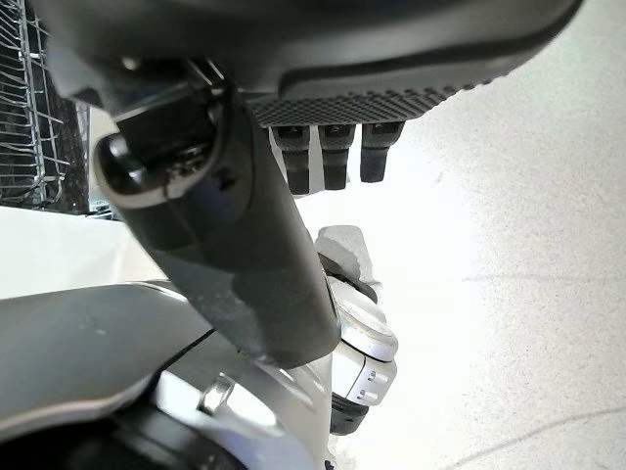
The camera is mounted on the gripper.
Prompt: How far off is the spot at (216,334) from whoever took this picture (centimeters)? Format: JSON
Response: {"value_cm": 11.2}

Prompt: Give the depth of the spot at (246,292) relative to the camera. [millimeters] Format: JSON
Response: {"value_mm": 70}

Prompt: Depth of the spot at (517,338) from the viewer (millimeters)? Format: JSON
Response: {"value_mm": 513}

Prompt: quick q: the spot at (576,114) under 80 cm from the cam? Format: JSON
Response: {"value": true}

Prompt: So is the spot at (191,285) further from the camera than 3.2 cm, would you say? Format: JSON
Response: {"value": true}

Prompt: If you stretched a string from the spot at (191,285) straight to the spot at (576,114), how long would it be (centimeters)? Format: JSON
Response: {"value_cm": 72.9}

